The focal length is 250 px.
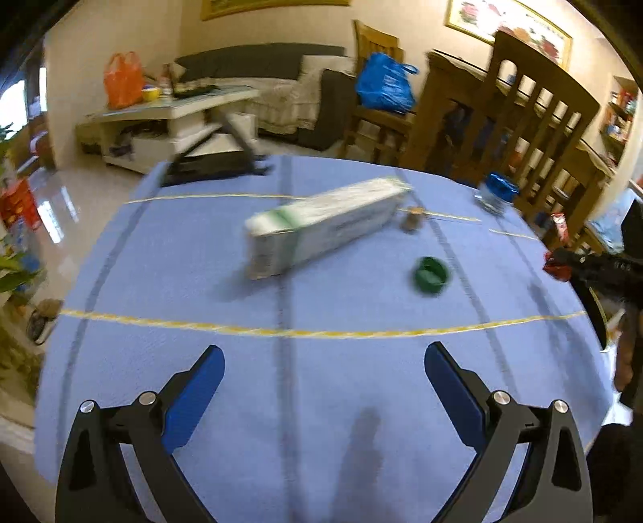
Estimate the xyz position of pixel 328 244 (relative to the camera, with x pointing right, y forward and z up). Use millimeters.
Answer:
(4, 189, 25)

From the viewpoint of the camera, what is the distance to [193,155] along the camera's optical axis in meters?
0.269

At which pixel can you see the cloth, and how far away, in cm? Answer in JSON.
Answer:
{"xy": [170, 352], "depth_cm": 12.9}

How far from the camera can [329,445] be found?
111 millimetres

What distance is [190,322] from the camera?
145 mm

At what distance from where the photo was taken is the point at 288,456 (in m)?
0.104

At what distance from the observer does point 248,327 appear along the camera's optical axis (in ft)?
0.498

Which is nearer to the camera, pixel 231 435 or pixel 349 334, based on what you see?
pixel 231 435

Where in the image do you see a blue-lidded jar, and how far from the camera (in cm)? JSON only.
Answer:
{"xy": [496, 193], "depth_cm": 31.6}

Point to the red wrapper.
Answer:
(557,268)

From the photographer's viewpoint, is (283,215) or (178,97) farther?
(178,97)

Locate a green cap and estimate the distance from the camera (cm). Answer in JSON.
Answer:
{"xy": [430, 275], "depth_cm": 20.3}

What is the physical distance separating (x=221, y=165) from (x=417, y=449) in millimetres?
350

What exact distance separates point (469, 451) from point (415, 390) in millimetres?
61

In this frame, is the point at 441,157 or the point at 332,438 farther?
the point at 441,157

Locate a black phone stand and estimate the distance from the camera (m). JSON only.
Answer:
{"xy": [216, 161], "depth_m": 0.281}

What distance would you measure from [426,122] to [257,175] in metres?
0.693

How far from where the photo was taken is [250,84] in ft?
4.363

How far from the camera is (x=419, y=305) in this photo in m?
0.184

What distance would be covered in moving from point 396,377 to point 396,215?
0.595 feet

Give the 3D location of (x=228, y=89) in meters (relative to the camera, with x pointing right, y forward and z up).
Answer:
(-0.504, 0.953, 0.995)

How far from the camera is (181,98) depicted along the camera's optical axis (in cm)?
79.7
